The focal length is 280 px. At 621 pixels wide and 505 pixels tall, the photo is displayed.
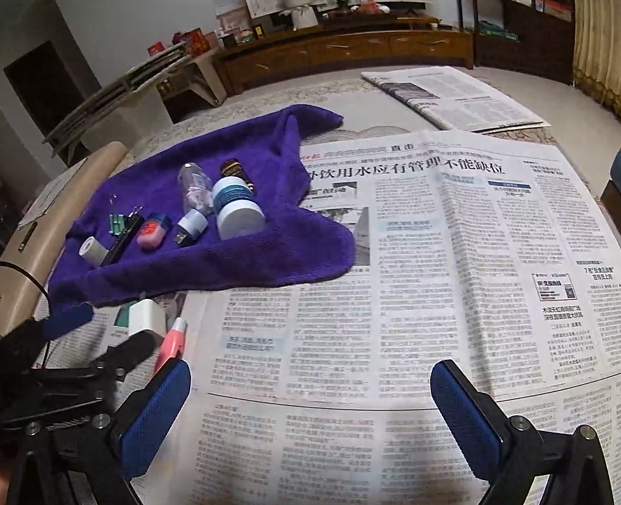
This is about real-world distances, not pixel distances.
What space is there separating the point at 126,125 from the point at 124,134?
3.21 inches

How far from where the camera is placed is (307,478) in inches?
4.69

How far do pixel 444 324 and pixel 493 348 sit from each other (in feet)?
0.115

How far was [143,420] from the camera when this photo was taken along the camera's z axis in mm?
63

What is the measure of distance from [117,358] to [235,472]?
0.099m

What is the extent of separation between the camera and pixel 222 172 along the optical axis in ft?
0.977

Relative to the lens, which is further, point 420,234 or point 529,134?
point 529,134

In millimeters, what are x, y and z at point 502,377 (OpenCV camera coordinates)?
(111, 68, 123)

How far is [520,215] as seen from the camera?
190mm

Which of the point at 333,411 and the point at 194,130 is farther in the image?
the point at 194,130

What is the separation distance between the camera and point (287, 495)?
4.49 inches

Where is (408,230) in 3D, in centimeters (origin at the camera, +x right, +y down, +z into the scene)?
(7.5, -1.8, 20.7)

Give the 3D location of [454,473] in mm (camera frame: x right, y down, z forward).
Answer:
(78, 115, 101)

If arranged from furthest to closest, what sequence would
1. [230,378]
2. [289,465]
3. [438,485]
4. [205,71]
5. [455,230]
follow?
[205,71], [455,230], [230,378], [289,465], [438,485]

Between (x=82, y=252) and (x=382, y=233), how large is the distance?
0.339 metres

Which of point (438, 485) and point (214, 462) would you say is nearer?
point (438, 485)

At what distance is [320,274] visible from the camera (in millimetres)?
197

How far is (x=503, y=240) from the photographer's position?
0.179m

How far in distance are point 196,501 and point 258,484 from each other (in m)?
0.049

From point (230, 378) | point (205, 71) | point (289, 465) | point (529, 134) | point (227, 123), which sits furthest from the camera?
point (205, 71)

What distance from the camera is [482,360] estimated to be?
134 millimetres

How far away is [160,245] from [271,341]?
0.555 ft

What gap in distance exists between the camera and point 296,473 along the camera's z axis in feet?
0.401
